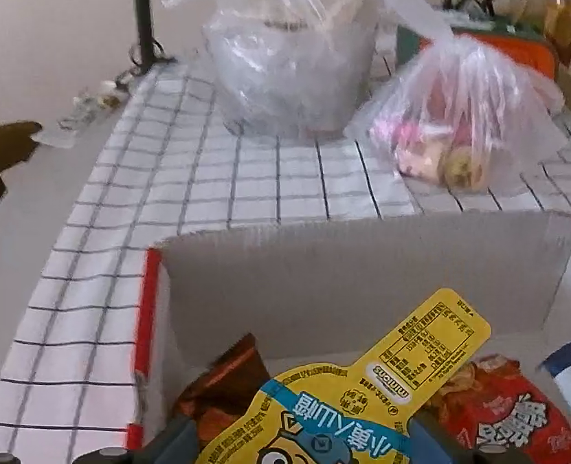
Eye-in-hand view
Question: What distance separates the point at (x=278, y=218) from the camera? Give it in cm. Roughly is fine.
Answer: 49 cm

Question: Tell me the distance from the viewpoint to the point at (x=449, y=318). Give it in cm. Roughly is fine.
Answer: 17 cm

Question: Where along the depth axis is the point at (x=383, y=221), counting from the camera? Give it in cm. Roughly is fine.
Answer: 29 cm

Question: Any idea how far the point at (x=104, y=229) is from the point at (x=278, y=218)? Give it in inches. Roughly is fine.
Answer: 7 in

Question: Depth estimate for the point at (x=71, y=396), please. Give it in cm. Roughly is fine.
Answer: 32 cm

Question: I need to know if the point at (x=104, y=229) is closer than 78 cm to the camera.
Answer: Yes

